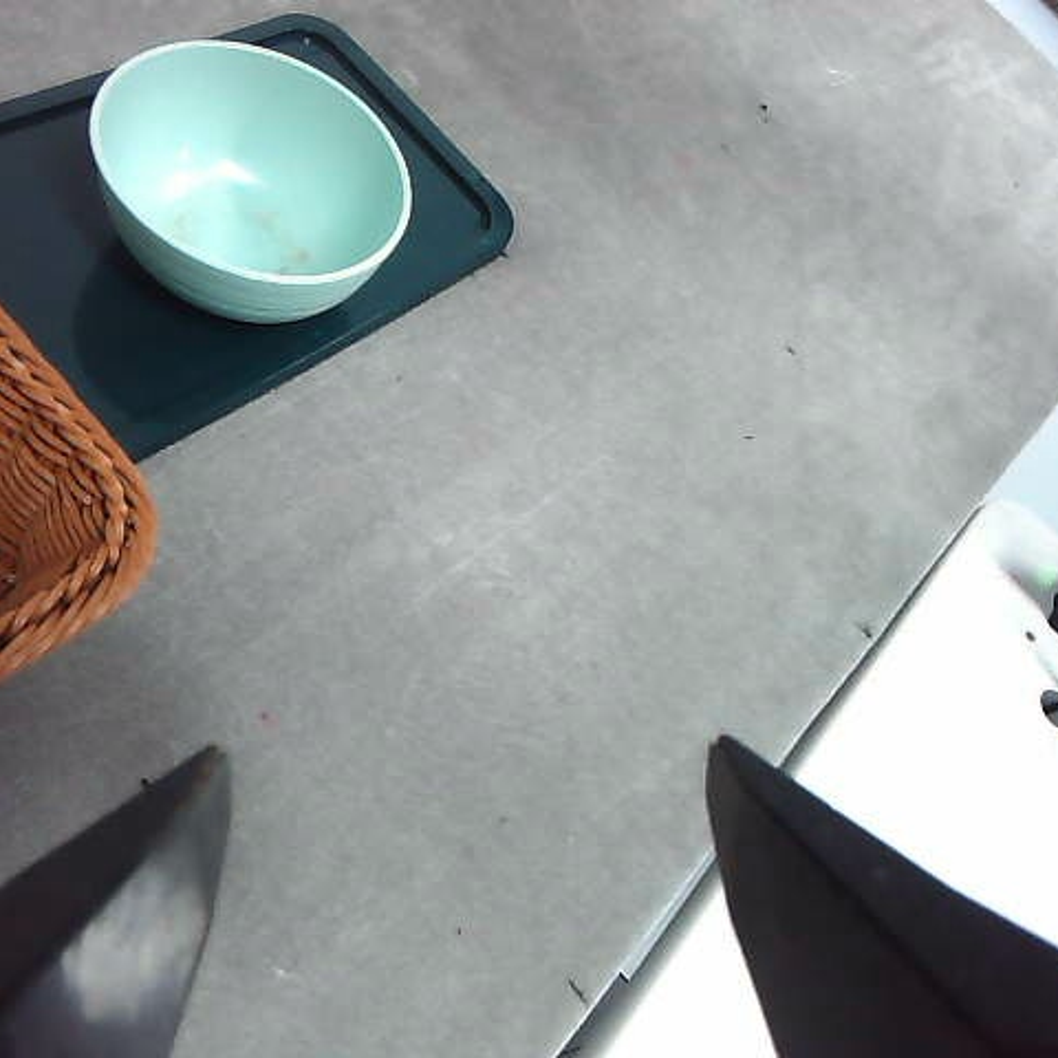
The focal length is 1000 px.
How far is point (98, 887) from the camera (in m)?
0.09
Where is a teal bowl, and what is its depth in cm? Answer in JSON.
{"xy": [258, 188], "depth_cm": 44.6}
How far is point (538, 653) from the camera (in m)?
0.40
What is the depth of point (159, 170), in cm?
41.8
